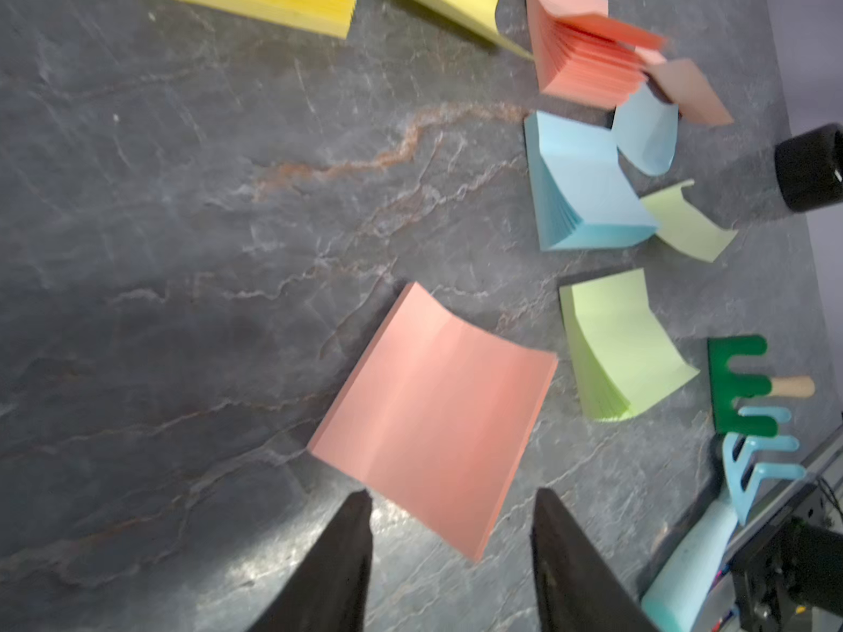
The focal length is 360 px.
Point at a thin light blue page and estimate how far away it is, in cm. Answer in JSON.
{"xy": [645, 125], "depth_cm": 28.9}
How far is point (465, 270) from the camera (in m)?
0.186
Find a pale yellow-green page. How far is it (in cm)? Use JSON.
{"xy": [688, 230], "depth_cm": 28.7}
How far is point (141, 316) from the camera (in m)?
0.118
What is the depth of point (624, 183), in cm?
23.6
